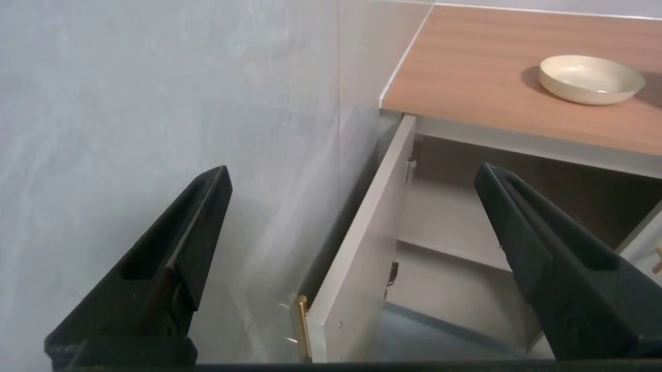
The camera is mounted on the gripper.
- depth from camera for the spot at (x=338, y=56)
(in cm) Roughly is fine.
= 30
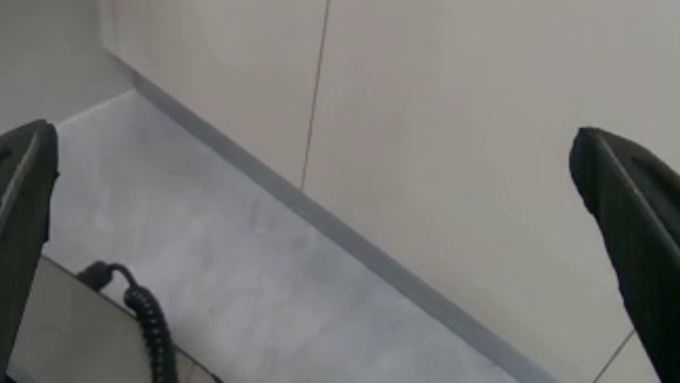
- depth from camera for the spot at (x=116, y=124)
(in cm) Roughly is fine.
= 109
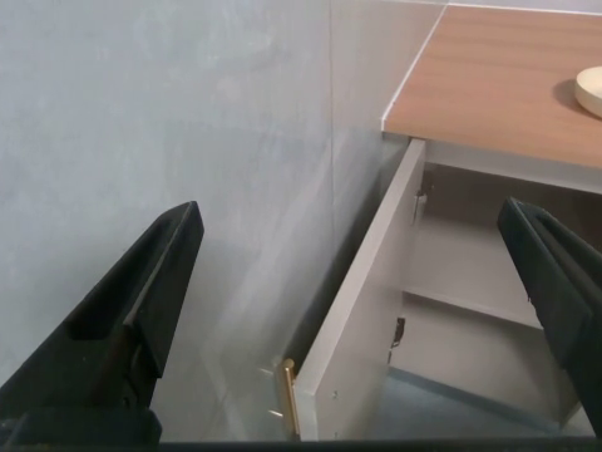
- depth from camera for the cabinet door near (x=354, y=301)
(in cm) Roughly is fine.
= 31
